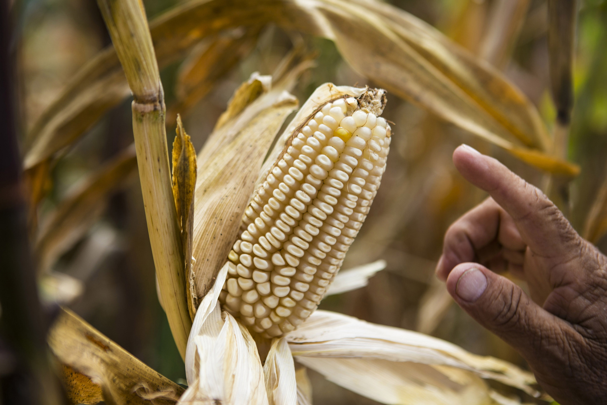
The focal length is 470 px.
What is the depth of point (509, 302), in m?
0.235
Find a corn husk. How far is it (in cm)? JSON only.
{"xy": [392, 350], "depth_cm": 26.8}
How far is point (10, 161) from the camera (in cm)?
15.9
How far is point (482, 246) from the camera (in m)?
0.321
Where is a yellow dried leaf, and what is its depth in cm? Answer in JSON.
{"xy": [185, 204], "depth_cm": 21.4}
